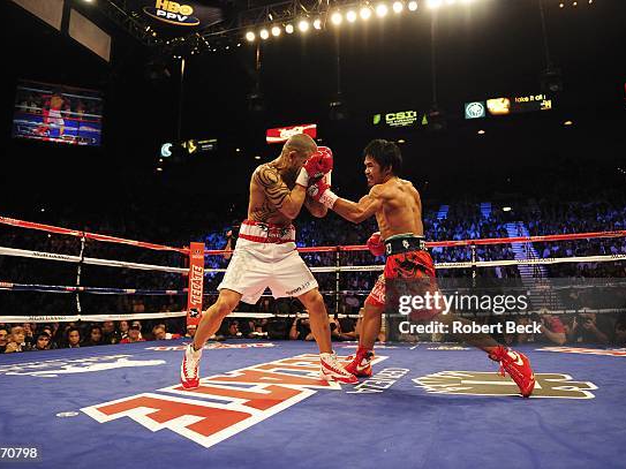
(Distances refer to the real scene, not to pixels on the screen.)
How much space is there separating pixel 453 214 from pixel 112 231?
1116cm

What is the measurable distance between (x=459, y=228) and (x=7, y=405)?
1328cm

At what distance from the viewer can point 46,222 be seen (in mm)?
12433

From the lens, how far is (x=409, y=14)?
9.33 metres

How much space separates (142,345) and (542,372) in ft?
12.1

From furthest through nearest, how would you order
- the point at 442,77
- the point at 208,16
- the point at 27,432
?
the point at 442,77
the point at 208,16
the point at 27,432

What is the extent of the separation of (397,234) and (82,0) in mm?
8187

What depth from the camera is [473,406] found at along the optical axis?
1.71 m

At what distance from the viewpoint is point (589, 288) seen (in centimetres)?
547

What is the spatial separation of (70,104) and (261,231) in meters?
11.6

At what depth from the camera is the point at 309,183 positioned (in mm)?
2288

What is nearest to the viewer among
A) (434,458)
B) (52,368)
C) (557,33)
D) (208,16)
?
(434,458)

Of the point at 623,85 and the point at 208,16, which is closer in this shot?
the point at 208,16

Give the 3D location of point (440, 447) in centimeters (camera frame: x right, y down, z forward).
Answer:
(36, 60, 119)

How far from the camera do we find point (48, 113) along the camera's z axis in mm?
11284

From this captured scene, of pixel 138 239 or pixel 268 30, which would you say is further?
pixel 138 239

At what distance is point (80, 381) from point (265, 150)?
13.0m

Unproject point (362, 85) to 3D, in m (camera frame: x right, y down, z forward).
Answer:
(1.46, -4.37, 12.57)

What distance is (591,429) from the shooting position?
1345 mm

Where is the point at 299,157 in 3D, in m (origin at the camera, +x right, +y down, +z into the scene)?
(-0.08, -0.43, 2.37)

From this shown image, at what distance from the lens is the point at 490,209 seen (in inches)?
572

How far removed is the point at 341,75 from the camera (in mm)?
12158

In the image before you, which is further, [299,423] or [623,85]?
[623,85]
